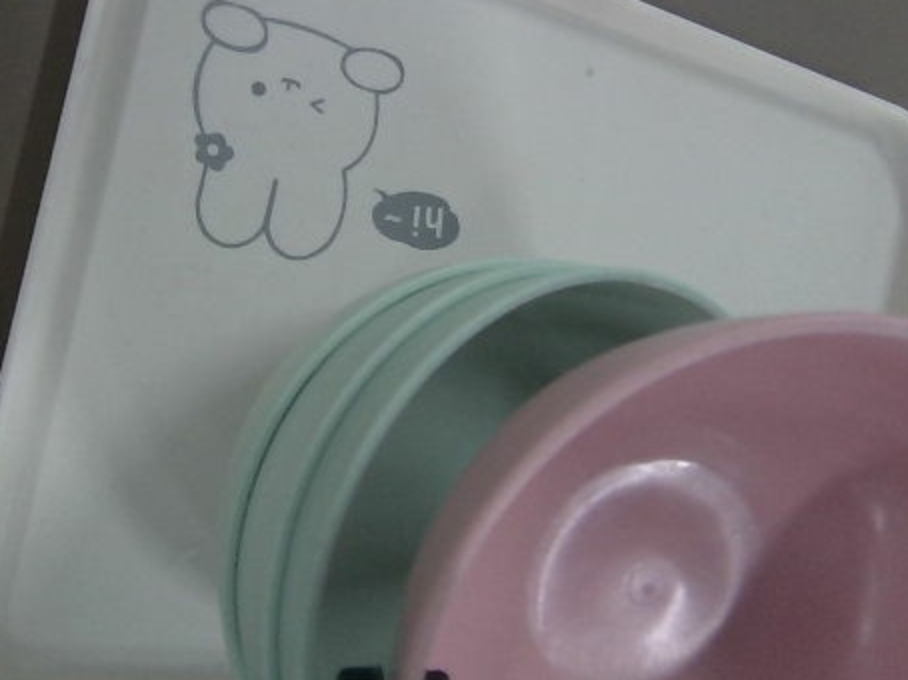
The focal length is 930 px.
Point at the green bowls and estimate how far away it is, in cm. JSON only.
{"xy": [351, 457], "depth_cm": 16.4}
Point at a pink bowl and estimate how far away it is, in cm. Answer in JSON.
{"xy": [711, 517], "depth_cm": 21.7}
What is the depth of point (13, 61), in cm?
22.6
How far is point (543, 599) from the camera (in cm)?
21.1
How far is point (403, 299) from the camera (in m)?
0.20
